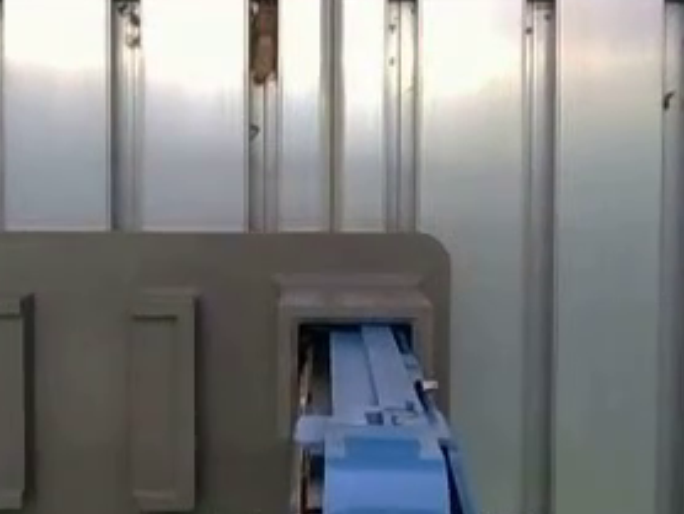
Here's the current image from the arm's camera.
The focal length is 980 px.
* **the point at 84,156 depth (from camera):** 28 centimetres.
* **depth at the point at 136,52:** 28 centimetres.
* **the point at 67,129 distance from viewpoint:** 28 centimetres.
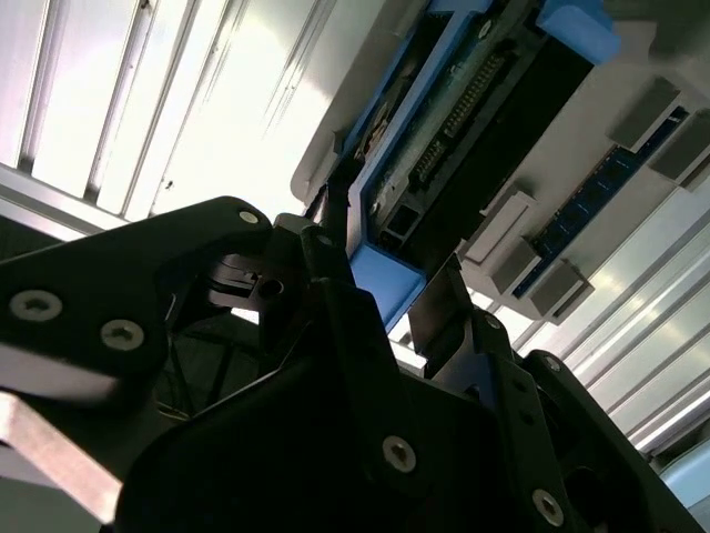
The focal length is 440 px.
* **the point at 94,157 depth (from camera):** 27 centimetres.
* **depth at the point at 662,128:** 23 centimetres.
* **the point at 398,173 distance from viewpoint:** 12 centimetres.
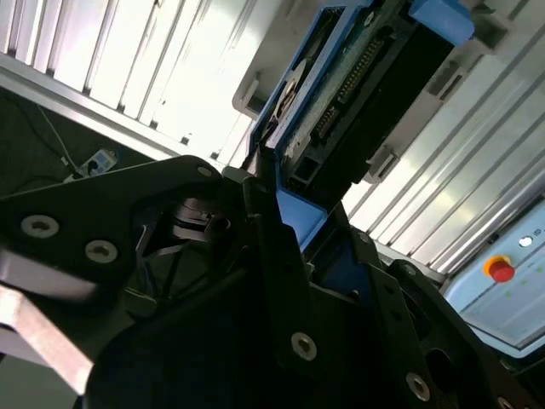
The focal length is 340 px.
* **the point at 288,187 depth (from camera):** 12 centimetres.
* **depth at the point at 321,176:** 12 centimetres.
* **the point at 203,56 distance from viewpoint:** 36 centimetres.
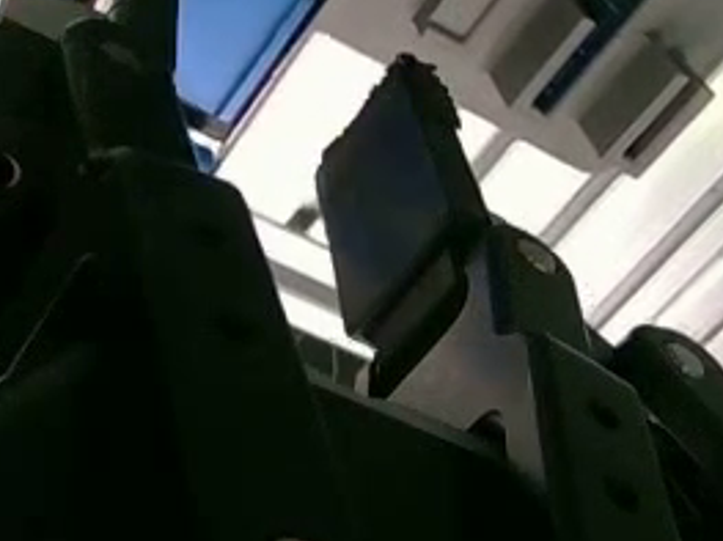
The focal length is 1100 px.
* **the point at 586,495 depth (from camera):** 9 centimetres.
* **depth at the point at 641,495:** 9 centimetres.
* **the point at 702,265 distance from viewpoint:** 42 centimetres.
